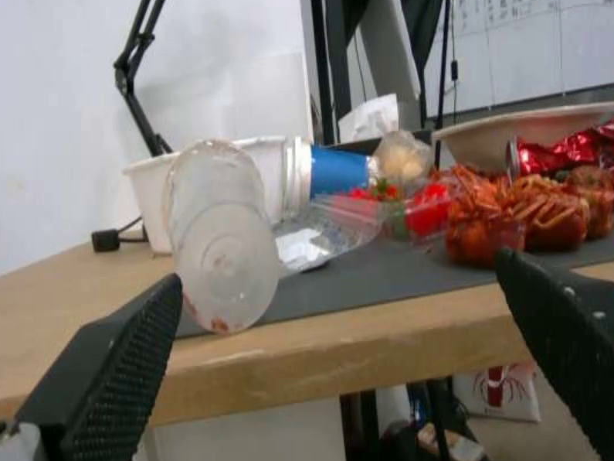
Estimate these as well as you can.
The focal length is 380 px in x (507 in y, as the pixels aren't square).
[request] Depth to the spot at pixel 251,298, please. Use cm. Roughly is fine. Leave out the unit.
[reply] 21
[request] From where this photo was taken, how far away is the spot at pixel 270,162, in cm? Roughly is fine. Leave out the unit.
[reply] 48
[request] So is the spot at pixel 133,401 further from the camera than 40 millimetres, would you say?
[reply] Yep.
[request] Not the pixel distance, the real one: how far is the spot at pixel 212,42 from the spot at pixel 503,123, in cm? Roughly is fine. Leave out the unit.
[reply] 59
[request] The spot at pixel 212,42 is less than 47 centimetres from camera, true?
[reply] Nope.
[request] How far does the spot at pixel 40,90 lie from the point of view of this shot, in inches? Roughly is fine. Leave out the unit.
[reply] 32
